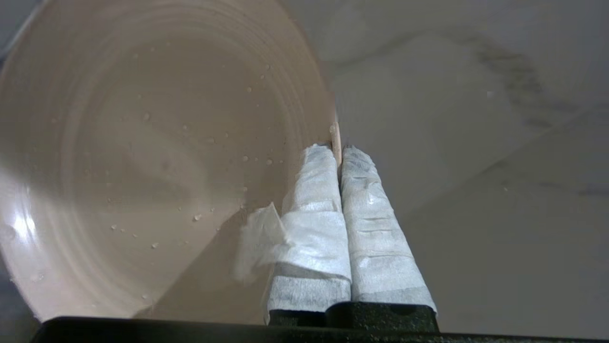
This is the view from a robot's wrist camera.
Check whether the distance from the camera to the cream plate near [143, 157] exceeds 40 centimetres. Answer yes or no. No
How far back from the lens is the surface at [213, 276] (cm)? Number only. 17.0
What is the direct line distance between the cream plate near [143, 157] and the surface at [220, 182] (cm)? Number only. 4.7
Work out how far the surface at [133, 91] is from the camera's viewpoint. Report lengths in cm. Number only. 16.7
